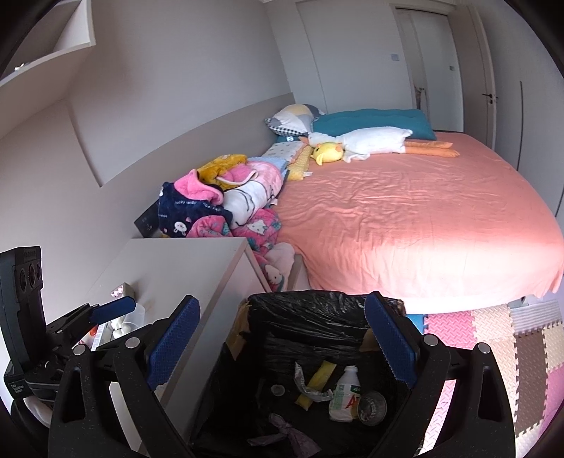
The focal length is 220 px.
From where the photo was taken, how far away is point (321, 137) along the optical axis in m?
1.461

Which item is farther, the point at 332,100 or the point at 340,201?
the point at 332,100

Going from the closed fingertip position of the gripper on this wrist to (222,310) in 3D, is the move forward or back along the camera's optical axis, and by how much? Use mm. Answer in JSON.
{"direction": "forward", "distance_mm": 242}

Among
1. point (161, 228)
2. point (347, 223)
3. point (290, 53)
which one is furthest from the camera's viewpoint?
point (290, 53)

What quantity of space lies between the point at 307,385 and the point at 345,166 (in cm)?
119.3

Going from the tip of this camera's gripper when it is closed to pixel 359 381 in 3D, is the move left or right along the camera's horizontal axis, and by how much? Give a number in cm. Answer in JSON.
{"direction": "right", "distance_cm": 16.9}

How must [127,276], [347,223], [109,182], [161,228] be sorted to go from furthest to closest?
[347,223] > [161,228] > [109,182] > [127,276]

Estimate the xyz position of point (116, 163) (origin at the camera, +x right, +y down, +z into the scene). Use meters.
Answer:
(-0.578, -0.258, 0.555)

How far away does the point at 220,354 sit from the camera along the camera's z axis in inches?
13.80

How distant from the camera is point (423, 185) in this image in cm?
90.4

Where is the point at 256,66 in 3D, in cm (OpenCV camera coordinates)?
(-23.3, -151.1, 146.4)

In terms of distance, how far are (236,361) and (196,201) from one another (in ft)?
1.615

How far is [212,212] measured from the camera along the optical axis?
0.648 meters

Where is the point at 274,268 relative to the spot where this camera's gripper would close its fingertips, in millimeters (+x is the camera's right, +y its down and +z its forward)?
(-26, 56, 502)

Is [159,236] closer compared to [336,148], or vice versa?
[159,236]

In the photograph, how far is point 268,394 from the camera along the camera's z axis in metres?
0.428

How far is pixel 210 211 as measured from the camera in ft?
2.123

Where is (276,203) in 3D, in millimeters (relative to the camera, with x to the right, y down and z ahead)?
(-31, -170, 1060)

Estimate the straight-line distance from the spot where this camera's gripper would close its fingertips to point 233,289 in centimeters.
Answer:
30.0

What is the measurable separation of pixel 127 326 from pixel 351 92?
2.936 m

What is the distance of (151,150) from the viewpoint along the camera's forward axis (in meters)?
0.696

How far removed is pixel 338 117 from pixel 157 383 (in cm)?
195.8

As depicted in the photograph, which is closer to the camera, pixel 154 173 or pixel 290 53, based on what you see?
pixel 154 173

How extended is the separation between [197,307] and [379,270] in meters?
0.777

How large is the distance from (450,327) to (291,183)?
117.1 cm

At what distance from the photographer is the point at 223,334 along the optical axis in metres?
0.370

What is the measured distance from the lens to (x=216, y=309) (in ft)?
1.159
